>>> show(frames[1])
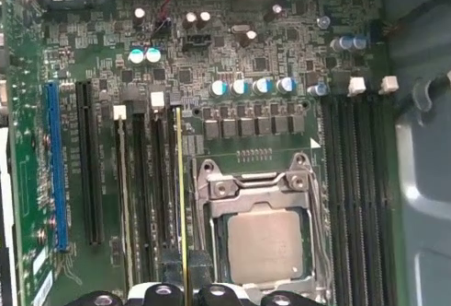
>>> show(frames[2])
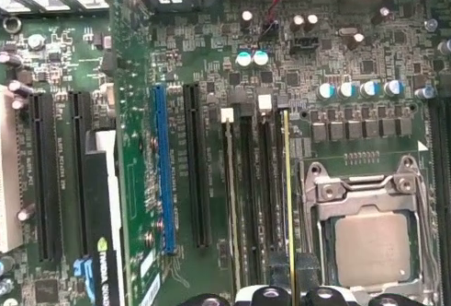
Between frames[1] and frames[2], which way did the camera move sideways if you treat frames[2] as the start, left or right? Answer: right
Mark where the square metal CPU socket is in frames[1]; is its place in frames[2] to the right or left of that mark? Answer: right
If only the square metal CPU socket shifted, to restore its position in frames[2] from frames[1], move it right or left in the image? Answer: right
